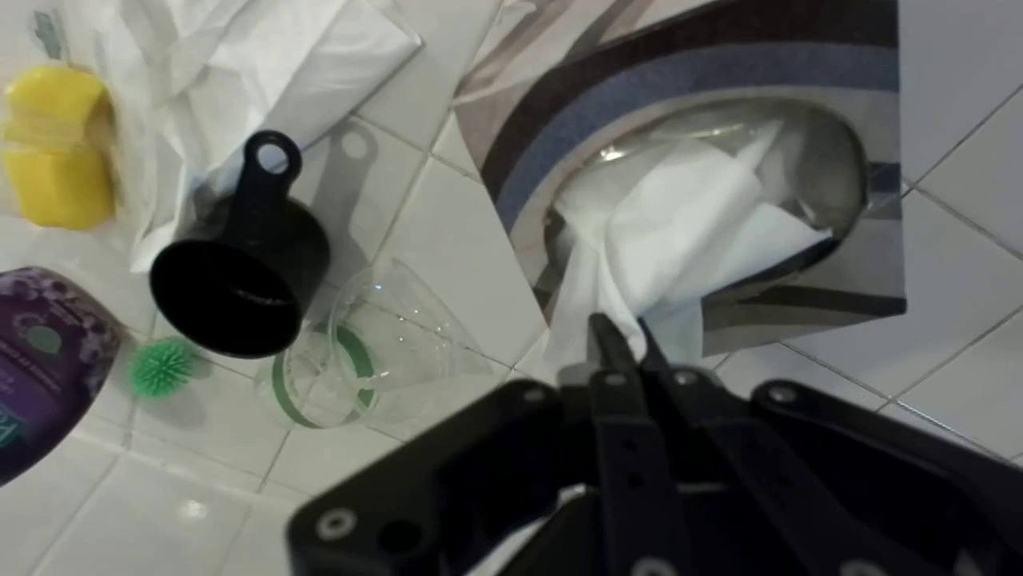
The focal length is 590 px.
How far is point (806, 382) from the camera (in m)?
0.382
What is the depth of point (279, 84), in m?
0.279
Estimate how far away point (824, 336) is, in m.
0.359
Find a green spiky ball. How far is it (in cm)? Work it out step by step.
Position in the image: (161, 367)
Opposite edges: (152, 341), (175, 392)
Span in pixels = sqrt((175 - 152)^2 + (392 - 341)^2) = 56 px
True span ≈ 3.7 cm
Depth = focal length * true span / span in pixels = 590 * 3.7 / 56 = 39.0 cm
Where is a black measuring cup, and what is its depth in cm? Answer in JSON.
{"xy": [239, 273], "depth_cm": 34.9}
